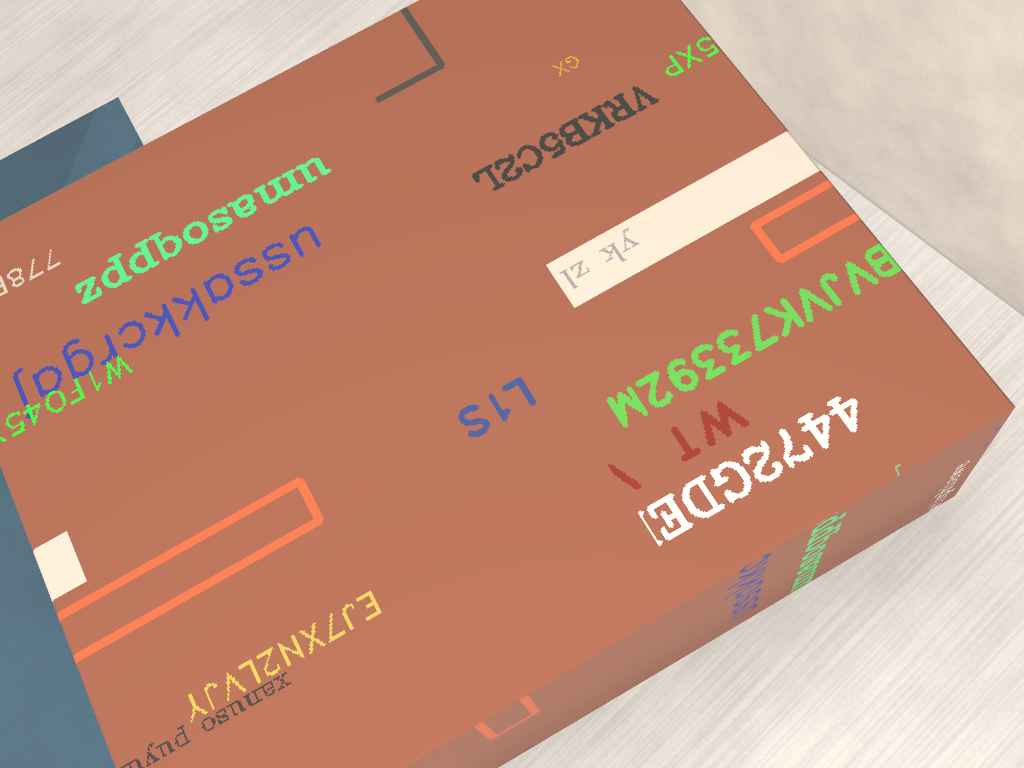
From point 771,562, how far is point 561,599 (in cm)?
4.6

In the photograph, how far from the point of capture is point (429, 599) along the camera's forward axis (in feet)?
0.819

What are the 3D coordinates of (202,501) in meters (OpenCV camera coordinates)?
(-0.068, 0.026, 0.265)

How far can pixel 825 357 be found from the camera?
0.259m

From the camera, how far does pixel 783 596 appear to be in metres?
0.300

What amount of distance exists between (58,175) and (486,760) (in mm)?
233

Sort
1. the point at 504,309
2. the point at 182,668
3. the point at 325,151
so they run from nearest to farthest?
the point at 182,668, the point at 504,309, the point at 325,151

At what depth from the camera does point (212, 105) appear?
388 mm

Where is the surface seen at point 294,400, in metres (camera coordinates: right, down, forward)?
(-0.049, 0.004, 0.272)

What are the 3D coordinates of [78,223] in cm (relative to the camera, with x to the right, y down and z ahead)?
(-10.8, -4.0, 29.9)

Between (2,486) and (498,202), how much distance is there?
170 millimetres

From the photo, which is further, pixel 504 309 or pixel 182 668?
pixel 504 309

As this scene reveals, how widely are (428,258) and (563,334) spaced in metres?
0.038

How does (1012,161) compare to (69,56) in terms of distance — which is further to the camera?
(1012,161)

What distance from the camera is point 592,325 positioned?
0.884ft

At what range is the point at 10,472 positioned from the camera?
27.4 centimetres

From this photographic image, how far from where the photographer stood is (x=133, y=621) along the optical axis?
0.256m

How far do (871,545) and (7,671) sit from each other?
230 mm

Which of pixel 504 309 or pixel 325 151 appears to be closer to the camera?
pixel 504 309

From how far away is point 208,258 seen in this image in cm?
29.0

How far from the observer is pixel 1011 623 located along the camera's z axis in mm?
294

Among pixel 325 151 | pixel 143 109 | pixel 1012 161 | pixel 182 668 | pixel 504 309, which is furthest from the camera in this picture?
pixel 1012 161

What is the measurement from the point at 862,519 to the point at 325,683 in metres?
0.122
